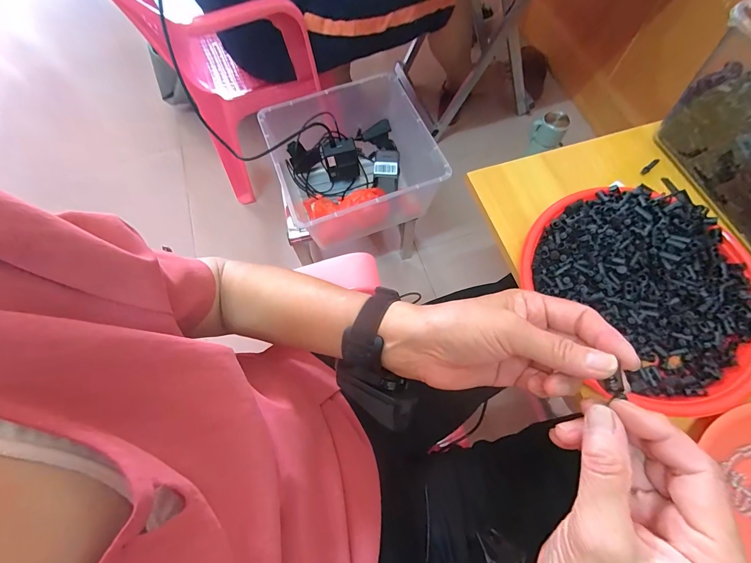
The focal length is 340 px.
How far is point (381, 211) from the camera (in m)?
0.657
